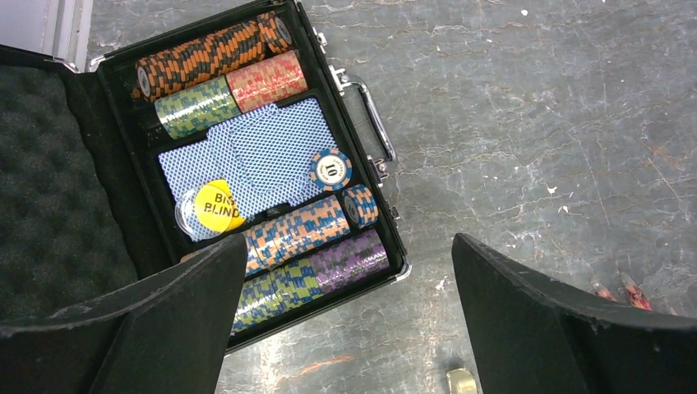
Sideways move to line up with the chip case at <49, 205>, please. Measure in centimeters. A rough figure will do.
Left: 23 centimetres
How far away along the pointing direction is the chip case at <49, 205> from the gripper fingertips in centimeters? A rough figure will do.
~9 centimetres
